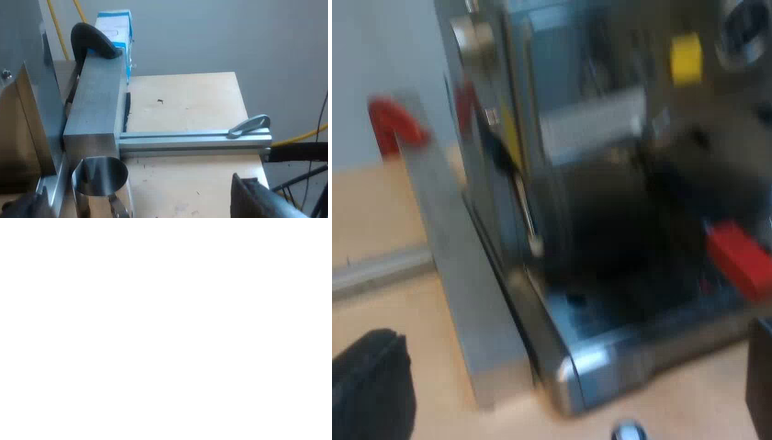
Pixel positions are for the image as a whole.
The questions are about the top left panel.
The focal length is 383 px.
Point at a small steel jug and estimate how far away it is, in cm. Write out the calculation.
Position in the image: (103, 199)
Edges: (75, 205), (131, 196)
Apparent size = sqrt((131 - 75)**2 + (205 - 196)**2) = 57 px
True size ~ 6.9 cm
Depth = focal length * true size / apparent size = 383 * 6.9 / 57 = 46.4 cm
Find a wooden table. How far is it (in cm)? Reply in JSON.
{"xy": [189, 104], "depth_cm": 74.4}
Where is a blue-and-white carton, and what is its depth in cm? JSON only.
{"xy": [114, 29], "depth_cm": 87.5}
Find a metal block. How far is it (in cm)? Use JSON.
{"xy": [95, 99], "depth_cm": 63.8}
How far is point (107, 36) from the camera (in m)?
0.84
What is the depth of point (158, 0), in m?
1.16
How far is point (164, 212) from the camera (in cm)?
53.6
